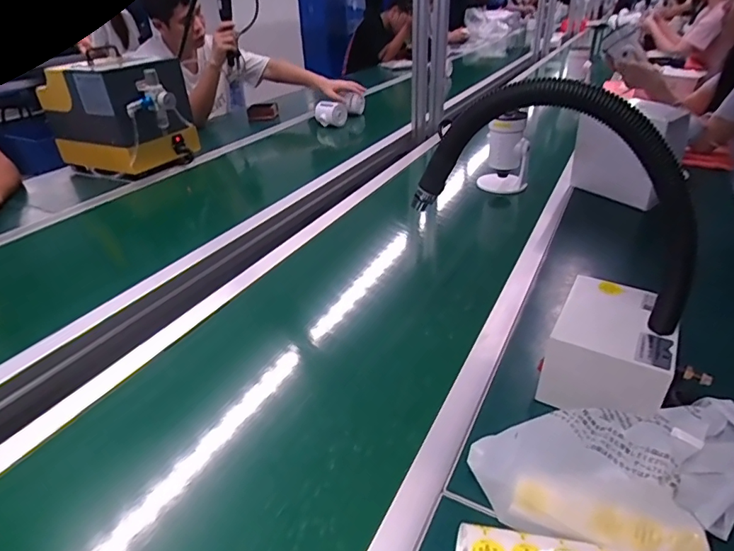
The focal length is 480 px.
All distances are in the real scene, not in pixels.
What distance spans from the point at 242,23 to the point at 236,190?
0.695 m

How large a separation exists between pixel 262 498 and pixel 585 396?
0.384 m

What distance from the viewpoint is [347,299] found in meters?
2.147

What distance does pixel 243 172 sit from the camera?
6.639 ft

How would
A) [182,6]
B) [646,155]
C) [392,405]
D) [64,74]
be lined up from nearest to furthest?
[646,155]
[392,405]
[64,74]
[182,6]

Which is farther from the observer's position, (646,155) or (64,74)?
(64,74)

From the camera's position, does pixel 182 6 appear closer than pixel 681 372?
No

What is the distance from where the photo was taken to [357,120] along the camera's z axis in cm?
191.3

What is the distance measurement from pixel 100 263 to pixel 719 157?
1716 mm

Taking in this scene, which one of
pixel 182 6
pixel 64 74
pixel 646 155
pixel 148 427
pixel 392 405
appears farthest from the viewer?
pixel 182 6

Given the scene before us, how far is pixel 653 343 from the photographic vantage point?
0.540 metres

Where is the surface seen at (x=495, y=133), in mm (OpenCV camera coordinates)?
(306, -337, 1144)

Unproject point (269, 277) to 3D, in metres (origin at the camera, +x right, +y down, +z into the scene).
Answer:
(-0.346, 0.009, 1.708)

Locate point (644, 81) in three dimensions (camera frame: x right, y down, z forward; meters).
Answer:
(0.767, -0.537, 1.334)

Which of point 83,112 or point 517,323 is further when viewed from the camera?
point 83,112

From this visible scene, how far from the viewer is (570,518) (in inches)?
17.64

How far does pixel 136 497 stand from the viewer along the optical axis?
134.4 cm

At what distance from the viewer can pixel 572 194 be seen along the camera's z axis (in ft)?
3.939

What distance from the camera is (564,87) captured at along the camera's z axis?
0.487m

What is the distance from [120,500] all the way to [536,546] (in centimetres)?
128.9

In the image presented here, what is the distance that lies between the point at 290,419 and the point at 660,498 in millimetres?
394

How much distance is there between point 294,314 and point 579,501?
140.5cm

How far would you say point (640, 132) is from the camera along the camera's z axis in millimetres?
473
